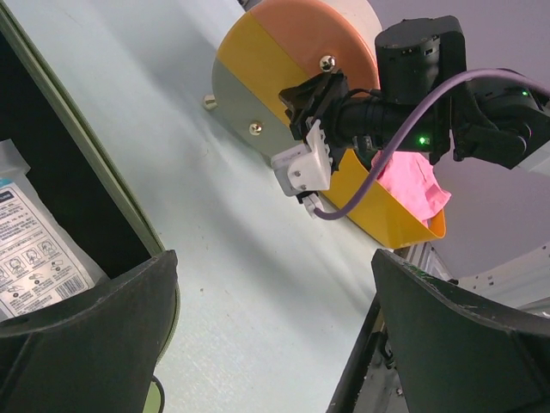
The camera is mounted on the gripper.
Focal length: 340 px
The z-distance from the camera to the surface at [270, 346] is 45.0cm.
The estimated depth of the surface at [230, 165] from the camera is 53.4cm.
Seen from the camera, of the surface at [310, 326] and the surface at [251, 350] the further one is the surface at [310, 326].
